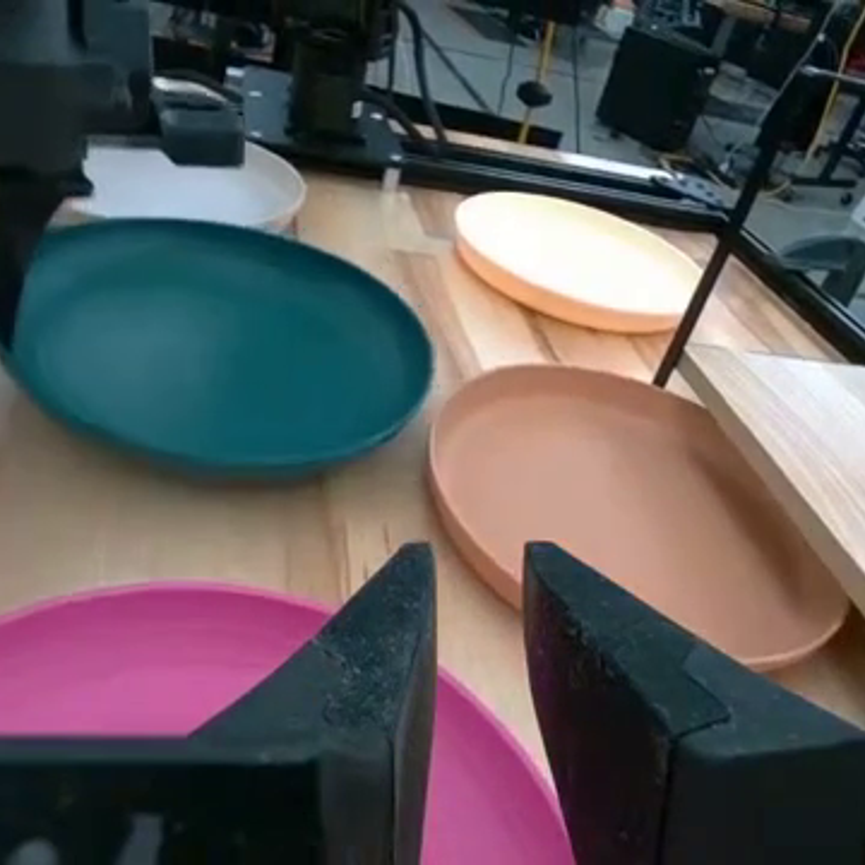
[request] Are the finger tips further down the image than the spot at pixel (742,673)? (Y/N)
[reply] N
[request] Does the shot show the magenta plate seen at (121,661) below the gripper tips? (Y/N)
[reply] Y
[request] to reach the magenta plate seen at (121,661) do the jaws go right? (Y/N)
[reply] N
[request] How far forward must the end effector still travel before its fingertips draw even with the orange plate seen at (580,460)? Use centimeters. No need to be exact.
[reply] 25
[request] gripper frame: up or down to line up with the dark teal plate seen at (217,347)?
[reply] down
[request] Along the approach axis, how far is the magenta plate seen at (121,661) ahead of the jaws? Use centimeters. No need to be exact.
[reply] 10
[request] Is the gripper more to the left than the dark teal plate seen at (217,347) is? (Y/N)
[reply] N
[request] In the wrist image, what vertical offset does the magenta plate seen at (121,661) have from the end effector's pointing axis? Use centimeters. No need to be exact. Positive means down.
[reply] +9
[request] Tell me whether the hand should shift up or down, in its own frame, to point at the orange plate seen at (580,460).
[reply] down
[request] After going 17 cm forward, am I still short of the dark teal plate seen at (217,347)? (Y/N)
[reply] Y
